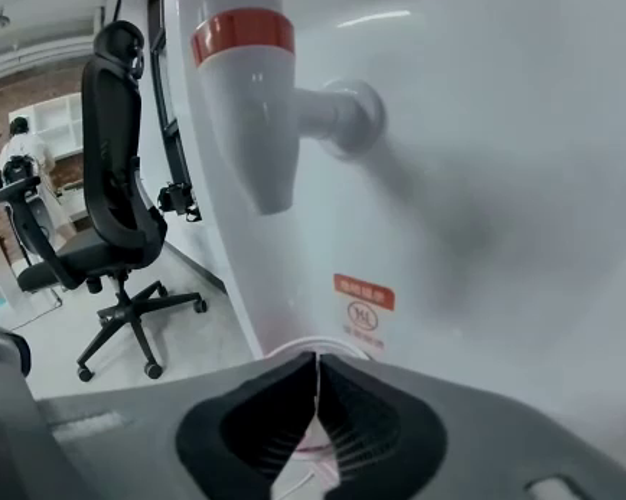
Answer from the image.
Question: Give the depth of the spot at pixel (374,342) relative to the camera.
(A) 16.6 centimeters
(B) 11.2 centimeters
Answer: B

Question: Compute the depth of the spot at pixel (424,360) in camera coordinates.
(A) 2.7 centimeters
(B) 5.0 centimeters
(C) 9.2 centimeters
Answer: C

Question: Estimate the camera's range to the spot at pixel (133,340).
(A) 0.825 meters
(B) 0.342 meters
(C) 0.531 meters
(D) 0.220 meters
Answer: A

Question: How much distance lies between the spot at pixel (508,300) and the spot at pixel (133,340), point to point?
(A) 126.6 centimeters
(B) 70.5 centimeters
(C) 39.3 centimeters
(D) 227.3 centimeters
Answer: A

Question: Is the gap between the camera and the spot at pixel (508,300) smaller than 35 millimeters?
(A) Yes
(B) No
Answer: B

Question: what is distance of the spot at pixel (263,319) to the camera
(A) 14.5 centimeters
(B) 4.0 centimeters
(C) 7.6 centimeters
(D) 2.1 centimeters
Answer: A

